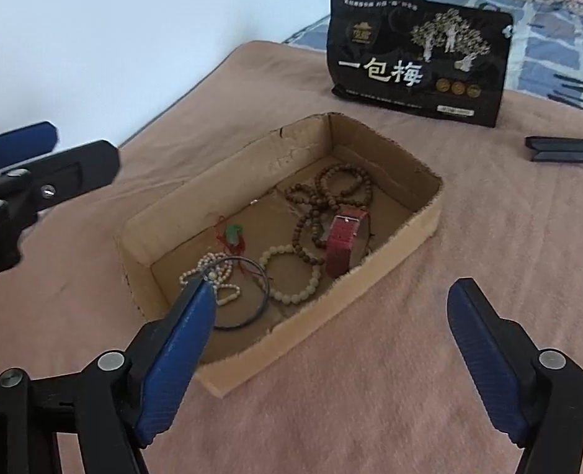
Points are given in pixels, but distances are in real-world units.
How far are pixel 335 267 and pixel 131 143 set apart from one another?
15.32 inches

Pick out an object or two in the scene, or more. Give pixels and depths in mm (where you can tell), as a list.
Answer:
- cream bead bracelet (290, 273)
- black snack bag (419, 58): 413 mm
- red-strapped watch (344, 244): 284 mm
- shallow cardboard box (401, 229): 277 mm
- dark metal bangle (255, 303)

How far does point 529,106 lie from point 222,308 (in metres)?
0.467

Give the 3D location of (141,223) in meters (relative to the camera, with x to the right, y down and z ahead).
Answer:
(-0.141, -0.010, 0.339)

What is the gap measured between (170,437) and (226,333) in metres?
0.103

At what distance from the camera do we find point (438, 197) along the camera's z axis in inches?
11.63

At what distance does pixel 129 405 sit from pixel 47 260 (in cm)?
42.2

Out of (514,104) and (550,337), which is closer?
(550,337)

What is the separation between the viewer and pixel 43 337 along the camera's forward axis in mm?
337

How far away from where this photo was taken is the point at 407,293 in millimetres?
311

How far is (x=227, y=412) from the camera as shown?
0.274 m

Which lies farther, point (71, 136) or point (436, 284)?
point (71, 136)

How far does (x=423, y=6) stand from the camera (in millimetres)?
366

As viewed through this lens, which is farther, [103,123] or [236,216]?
[103,123]

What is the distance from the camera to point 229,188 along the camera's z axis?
38.1 centimetres

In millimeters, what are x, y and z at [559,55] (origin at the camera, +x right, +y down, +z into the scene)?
(524, -342, 550)

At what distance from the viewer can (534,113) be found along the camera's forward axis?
1.385 ft

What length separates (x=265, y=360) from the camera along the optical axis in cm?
27.6
